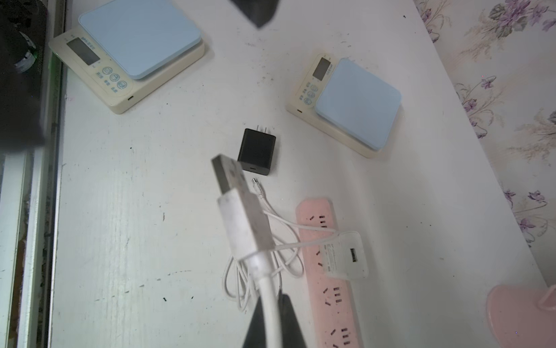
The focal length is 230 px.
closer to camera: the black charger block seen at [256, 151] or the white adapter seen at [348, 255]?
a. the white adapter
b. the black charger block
a

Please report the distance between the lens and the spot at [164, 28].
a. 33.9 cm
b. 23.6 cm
a

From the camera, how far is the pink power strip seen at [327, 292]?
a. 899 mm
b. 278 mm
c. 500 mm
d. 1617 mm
b

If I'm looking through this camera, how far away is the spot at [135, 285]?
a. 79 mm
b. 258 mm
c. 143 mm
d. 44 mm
b

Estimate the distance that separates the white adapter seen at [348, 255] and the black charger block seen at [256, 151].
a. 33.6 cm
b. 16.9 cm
b

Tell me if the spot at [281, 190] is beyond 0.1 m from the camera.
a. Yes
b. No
a

